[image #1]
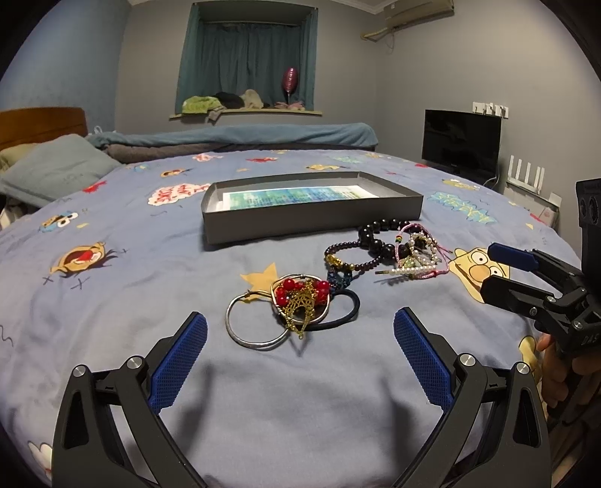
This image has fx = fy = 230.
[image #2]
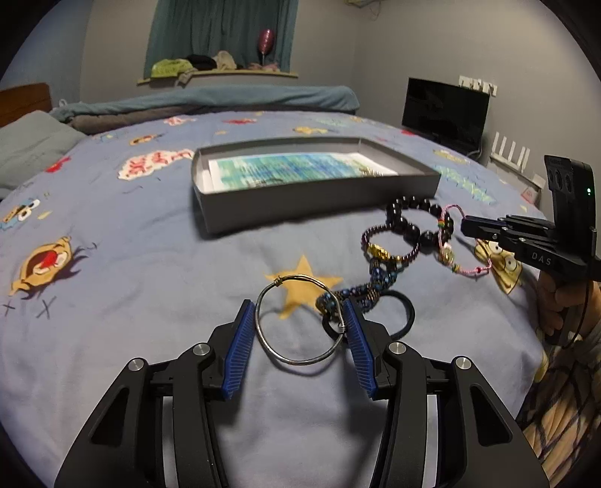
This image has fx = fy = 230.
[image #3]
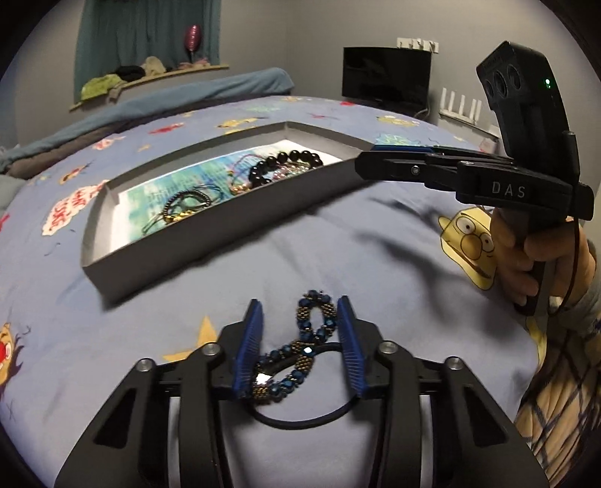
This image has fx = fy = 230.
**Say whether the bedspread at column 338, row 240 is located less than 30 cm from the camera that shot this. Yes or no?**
Yes

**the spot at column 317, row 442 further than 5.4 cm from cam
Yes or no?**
Yes

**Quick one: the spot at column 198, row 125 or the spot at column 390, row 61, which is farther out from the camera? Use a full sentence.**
Checking the spot at column 390, row 61 against the spot at column 198, row 125, the farther from the camera turns out to be the spot at column 390, row 61.

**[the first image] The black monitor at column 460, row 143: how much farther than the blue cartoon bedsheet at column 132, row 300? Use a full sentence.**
The black monitor at column 460, row 143 sits deeper in the scene than the blue cartoon bedsheet at column 132, row 300, by 108.0 cm.

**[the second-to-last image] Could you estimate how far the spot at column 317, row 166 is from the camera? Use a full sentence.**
The spot at column 317, row 166 lies at roughly 32.7 cm from the camera.

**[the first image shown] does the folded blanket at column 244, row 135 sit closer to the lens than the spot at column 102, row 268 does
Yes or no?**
No

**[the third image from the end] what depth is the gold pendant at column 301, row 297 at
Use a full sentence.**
The gold pendant at column 301, row 297 lies at roughly 16.1 cm from the camera.

